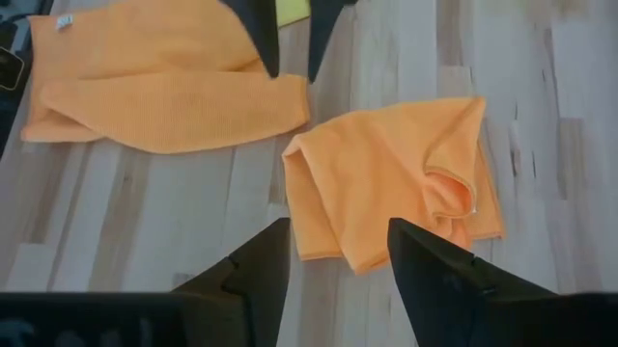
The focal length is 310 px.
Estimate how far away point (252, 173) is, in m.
0.342
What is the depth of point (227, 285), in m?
0.061
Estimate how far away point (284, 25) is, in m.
0.383
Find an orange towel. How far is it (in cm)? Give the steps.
Pixel: (387, 163)
Opposite edges: (290, 204), (488, 170)
Size in the image = √((488 − 290)² + (204 − 170)²) = 201 px
Physical size ≈ 21.0 cm
Distance from the camera = focal length × physical size / size in the image = 310 × 21.0 / 201 = 32.4 cm
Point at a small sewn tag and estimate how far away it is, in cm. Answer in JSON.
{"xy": [65, 19], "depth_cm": 39.5}
